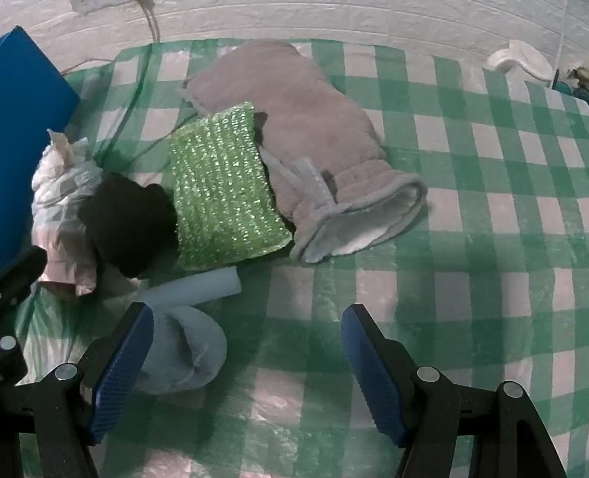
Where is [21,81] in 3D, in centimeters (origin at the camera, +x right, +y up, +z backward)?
(-22.0, 13.1, -16.8)

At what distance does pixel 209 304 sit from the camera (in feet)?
0.669

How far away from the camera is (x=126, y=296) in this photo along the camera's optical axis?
0.652 ft

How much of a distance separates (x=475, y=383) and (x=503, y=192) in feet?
0.512

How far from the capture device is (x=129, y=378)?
0.080 m

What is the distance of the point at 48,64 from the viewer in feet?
0.636

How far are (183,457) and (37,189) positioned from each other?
204 millimetres

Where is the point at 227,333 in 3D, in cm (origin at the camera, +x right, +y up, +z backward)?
(-4.2, -6.1, -19.8)

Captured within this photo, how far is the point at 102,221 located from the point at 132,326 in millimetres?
118

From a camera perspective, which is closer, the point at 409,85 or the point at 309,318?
the point at 309,318

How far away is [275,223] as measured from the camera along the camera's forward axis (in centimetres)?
19.6

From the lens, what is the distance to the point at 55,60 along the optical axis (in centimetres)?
71.4

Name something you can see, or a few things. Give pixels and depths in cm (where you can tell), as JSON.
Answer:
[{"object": "pale blue roll", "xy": [198, 288], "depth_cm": 19.4}, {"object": "grey mitt", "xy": [312, 140], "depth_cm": 18.9}, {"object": "rolled cloth", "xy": [60, 208], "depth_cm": 17.0}, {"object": "green-checked cloth", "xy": [494, 255], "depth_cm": 21.7}, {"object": "white kettle", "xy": [521, 60]}, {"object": "blue-grey sock", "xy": [182, 351], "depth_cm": 14.8}]

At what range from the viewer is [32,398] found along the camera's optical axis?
0.055 meters

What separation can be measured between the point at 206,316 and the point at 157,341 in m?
0.043

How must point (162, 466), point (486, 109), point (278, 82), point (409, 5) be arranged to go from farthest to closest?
1. point (409, 5)
2. point (486, 109)
3. point (278, 82)
4. point (162, 466)

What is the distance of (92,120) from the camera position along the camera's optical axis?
23.7 centimetres

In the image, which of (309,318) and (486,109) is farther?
(486,109)
